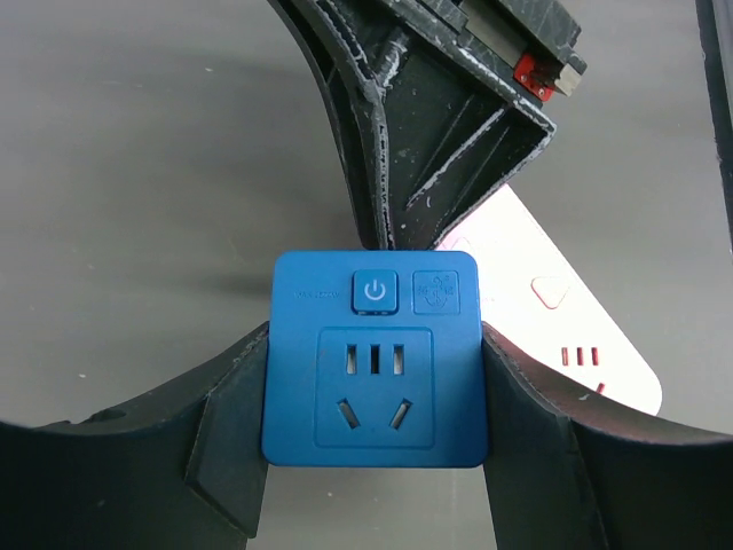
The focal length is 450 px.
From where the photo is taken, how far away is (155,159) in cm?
21.2

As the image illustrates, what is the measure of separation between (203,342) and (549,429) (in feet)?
0.525

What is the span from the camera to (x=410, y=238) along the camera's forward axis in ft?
0.541

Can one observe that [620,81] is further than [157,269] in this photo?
Yes

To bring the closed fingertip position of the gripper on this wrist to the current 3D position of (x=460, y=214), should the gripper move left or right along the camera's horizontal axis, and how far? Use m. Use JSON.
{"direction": "right", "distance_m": 0.031}

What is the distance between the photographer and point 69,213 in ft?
0.649

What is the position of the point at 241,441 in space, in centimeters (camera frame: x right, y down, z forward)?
(-3.0, 3.8, 10.1)

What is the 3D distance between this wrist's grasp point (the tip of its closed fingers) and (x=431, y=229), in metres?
0.045

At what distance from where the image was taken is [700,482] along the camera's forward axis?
46mm

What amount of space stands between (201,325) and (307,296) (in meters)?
0.099

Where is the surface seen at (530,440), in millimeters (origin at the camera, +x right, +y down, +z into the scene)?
(31, 32, 87)

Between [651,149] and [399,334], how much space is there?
0.255 meters

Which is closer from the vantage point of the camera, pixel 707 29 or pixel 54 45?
pixel 54 45

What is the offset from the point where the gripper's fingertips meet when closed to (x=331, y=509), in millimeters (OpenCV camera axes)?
(-19, 82, 43)

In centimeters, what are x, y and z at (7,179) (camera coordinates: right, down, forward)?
(-16.2, -4.3, 19.6)

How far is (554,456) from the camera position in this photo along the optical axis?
75 millimetres

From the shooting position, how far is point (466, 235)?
8.28 inches

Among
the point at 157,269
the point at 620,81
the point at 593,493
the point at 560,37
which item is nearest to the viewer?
the point at 593,493

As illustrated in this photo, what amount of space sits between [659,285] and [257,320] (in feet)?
0.742

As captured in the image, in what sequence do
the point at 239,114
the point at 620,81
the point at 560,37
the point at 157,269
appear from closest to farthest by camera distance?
the point at 560,37 → the point at 157,269 → the point at 239,114 → the point at 620,81

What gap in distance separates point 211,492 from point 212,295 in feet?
0.426

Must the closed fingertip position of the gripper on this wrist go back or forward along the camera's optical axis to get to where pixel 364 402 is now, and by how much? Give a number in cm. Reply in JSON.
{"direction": "back", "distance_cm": 3.7}

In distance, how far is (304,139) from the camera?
23.1 cm

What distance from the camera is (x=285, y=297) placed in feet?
0.398

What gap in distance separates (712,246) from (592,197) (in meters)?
0.086

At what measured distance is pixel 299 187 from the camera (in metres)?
0.224

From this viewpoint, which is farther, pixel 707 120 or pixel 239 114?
pixel 707 120
